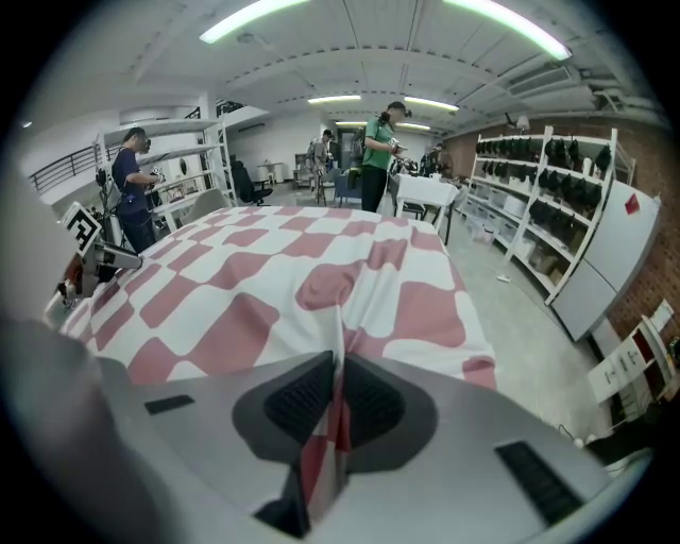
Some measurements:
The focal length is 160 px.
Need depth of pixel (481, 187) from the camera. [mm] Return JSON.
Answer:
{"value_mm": 2477}
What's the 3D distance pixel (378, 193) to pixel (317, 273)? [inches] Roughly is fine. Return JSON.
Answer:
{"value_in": 77}
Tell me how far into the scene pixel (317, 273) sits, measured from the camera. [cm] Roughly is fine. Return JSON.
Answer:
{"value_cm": 20}
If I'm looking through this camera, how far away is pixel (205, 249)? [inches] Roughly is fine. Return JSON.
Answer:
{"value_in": 10}
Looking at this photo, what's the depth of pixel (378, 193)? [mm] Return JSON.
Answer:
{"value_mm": 1816}
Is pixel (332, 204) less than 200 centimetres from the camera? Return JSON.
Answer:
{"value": false}
